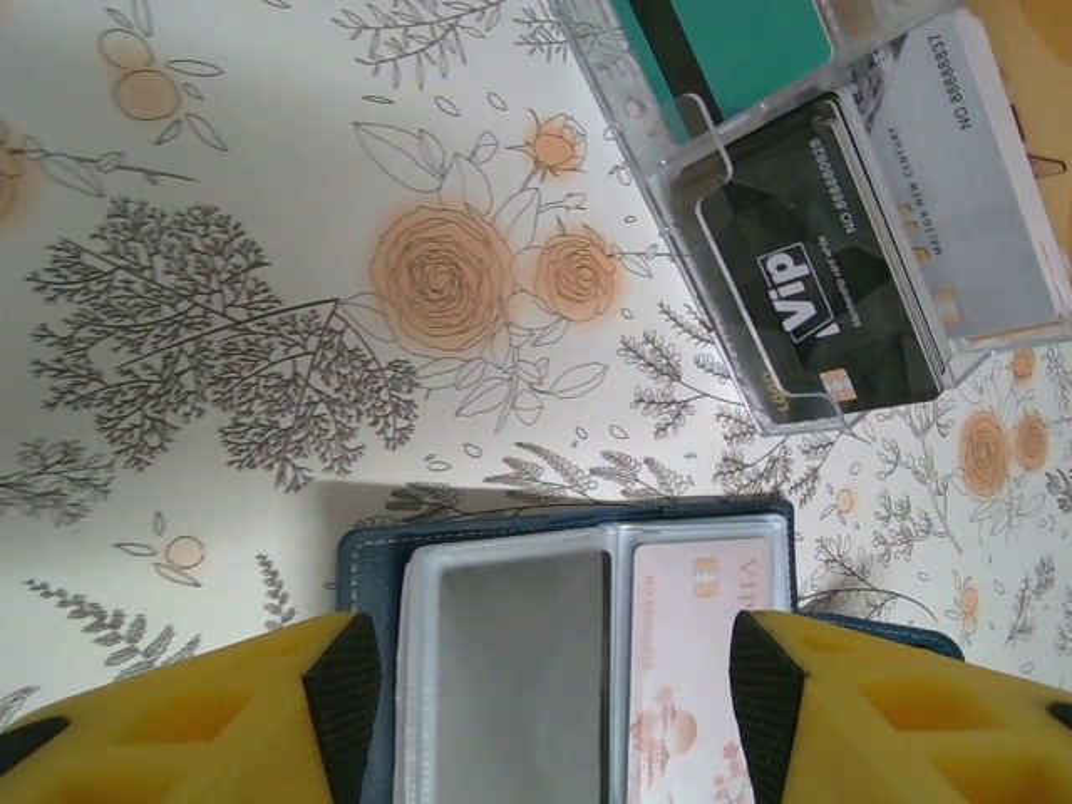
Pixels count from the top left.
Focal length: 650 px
Between the black VIP card at (x=801, y=243) and the tan credit card at (x=690, y=585), the distance is 4.2 inches.
Edge to edge, the black VIP card at (x=801, y=243) spans 1.8 inches.
Measured from the camera, the tan credit card at (x=690, y=585) is 7.9 inches away.
The black VIP card at (x=801, y=243) lies at roughly 7.4 inches from the camera.
Lengthwise, the black VIP card at (x=801, y=243) comes in at around 3.5 inches.
